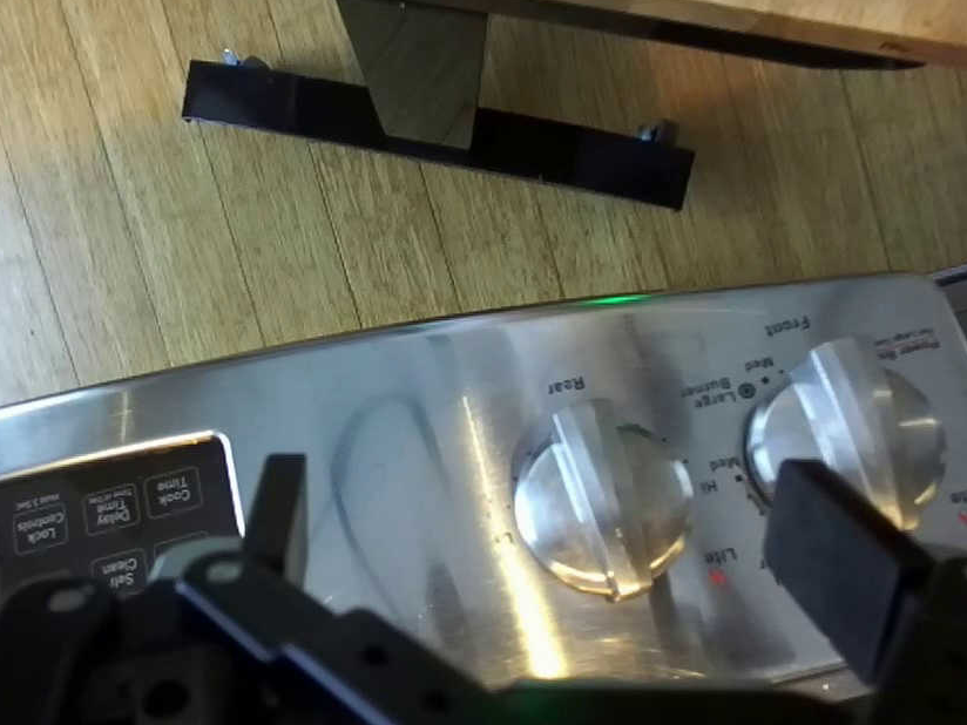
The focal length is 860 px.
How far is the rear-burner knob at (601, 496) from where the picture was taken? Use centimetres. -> approx. 24.2 centimetres
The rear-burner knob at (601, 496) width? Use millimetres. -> approx. 50 millimetres
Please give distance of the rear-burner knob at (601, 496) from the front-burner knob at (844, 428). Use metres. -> approx. 0.071 metres
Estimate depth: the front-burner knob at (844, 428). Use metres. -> approx. 0.242 metres
